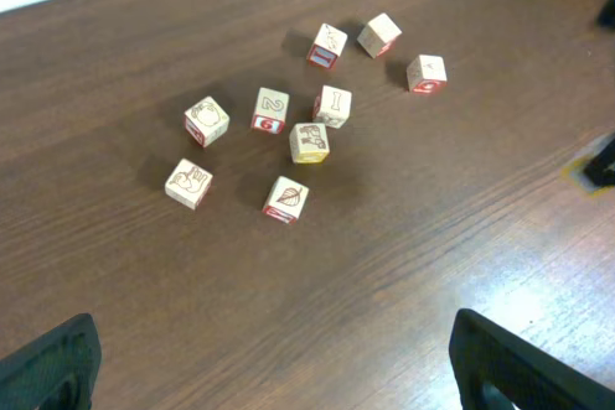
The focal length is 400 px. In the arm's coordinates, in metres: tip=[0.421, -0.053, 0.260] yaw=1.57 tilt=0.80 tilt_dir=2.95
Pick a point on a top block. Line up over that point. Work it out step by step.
Top block: pixel (330, 40)
Where the gripper would land: (214, 327)
Gap right in the picture ≈ 0.103 m
Gap up in the picture ≈ 0.291 m
Picture right, in the arm's axes = (cos(yaw), sin(yaw)) = (cos(1.57), sin(1.57)) = (0.001, 1.000)
Picture up, in the arm's axes = (-sin(yaw), cos(yaw)) = (-1.000, 0.001)
Move = gap right × picture right + gap up × picture up = 0.103 × (0.001, 1.000) + 0.291 × (-1.000, 0.001) = (-0.291, 0.103) m
New position = tip + move = (0.421, -0.053) + (-0.291, 0.103) = (0.130, 0.050) m
Length of the move = √((-0.291)² + 0.103²) = 0.309 m
Already lined up (within 0.02 m)? 0.309 ≥ 0.02, so no
